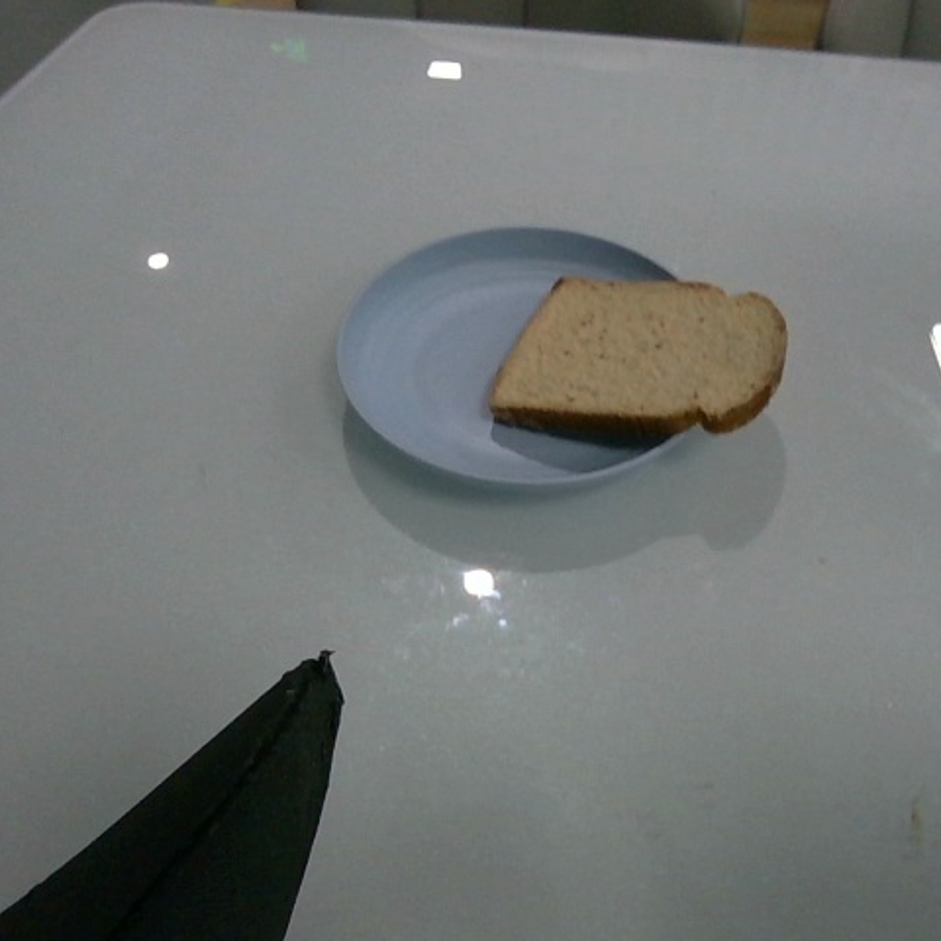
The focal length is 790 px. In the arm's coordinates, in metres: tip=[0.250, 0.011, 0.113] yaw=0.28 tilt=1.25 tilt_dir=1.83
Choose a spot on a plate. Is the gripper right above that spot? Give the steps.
Plate: at (416, 361)
Where the gripper would land: below the image
Offset right in the image ~ -0.073 m
Offset up in the image ~ 0.275 m
Image right, in the arm's axes = (cos(yaw), sin(yaw)) = (cos(0.28), sin(0.28)) = (0.961, 0.276)
Image up, in the arm's axes = (-sin(yaw), cos(yaw)) = (-0.276, 0.961)
Move = offset right * image right + offset up * image up = -0.073 * (0.961, 0.276) + 0.275 * (-0.276, 0.961) = (-0.146, 0.244) m
New position = tip + move = (0.250, 0.011) + (-0.146, 0.244) = (0.104, 0.255) m
Distance to move = sqrt((-0.146)**2 + 0.244**2) = 0.284 m
Lined up (within 0.02 m)? 0.284 >= 0.02, so no
